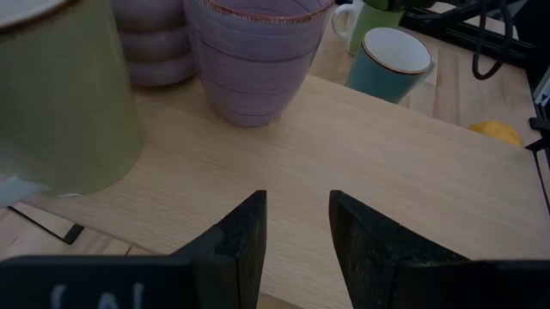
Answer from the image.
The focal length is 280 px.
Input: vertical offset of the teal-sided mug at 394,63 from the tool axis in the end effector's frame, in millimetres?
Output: 48 mm up
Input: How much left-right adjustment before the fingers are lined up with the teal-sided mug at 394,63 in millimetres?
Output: 140 mm to the right
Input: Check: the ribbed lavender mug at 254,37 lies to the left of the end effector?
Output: Yes
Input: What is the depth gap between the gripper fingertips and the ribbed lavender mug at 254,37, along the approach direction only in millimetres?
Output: Approximately 58 mm
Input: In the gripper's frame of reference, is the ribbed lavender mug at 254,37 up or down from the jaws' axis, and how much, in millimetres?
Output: 65 mm up
